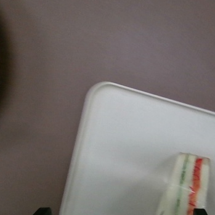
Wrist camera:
gripper-frame offset to the cream tray at (x=122, y=143)	Left 17 mm / up 1 mm / forward 224 mm
fingertips to the sandwich at (x=182, y=207)	179 mm
